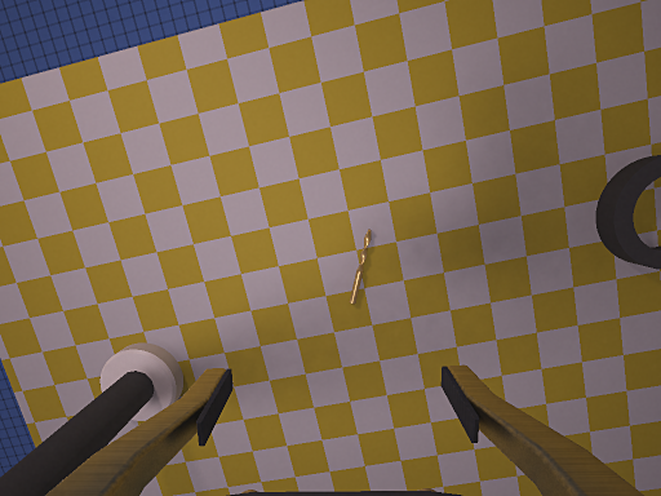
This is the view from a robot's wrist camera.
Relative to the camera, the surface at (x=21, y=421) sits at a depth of 1.357 meters.
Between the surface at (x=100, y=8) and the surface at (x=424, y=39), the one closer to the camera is the surface at (x=424, y=39).
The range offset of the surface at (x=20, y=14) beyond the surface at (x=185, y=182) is 0.742 meters.
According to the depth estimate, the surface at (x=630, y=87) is 0.323 meters from the camera.
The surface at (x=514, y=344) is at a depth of 0.371 meters.
